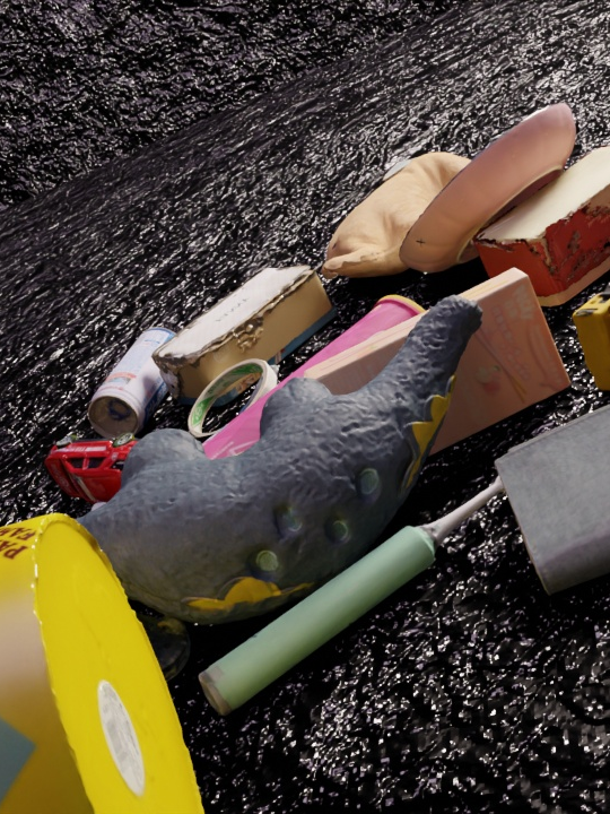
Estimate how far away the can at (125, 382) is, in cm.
98.4
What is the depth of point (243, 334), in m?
0.947
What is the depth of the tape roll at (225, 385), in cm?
86.6
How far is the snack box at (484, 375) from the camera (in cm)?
68.0
